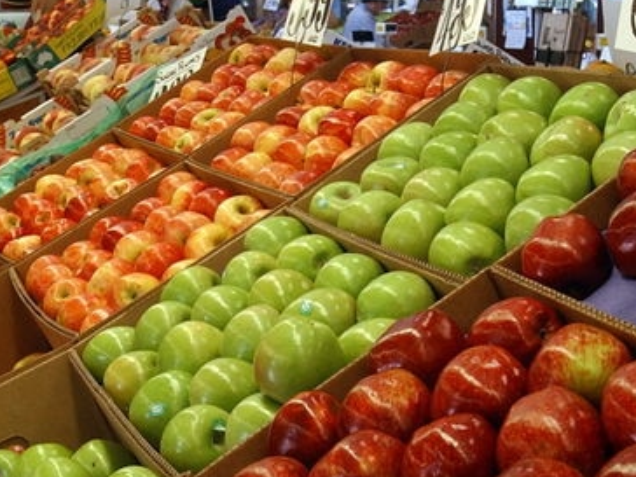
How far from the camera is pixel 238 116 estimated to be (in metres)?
3.45

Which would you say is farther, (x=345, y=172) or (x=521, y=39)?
(x=521, y=39)

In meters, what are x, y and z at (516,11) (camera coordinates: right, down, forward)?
(1.70, -1.95, 9.24)

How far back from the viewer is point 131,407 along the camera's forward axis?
2003mm

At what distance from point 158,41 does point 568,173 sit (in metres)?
3.16

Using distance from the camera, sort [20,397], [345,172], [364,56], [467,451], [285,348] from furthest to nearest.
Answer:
[364,56] → [345,172] → [20,397] → [285,348] → [467,451]

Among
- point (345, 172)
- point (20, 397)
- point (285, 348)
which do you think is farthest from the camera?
point (345, 172)

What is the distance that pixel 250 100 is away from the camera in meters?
3.59

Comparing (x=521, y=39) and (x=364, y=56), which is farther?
(x=521, y=39)

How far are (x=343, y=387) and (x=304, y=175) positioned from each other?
1.20m

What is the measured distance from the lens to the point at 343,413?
157 centimetres

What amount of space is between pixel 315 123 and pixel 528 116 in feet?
2.61

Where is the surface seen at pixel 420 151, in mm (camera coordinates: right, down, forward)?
(245, -210, 2583)

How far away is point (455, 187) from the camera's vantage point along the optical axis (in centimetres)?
233

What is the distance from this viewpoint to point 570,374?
4.72 feet

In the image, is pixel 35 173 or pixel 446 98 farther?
pixel 35 173

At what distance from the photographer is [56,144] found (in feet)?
13.1

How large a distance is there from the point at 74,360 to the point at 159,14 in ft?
12.5

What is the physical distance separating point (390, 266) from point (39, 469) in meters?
0.78

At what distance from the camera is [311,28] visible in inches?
139

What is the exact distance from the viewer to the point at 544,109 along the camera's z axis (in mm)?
2550

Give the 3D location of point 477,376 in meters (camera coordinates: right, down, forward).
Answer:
(0.22, 0.19, 1.49)

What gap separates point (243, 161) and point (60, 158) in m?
1.09
